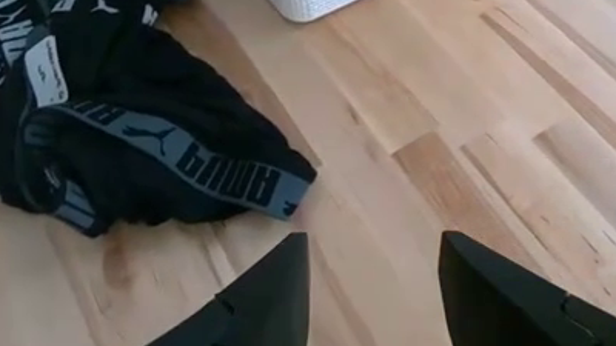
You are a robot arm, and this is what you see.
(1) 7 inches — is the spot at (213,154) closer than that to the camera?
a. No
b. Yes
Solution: a
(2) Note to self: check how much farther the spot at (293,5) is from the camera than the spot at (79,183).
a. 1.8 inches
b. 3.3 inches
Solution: b
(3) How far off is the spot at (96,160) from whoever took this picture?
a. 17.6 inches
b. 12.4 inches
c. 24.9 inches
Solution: b
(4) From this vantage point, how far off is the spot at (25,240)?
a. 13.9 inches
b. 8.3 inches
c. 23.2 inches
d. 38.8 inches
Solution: a
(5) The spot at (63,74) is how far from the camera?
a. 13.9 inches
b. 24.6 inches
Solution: a
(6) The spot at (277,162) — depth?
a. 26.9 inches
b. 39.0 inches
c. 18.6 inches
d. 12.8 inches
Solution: d
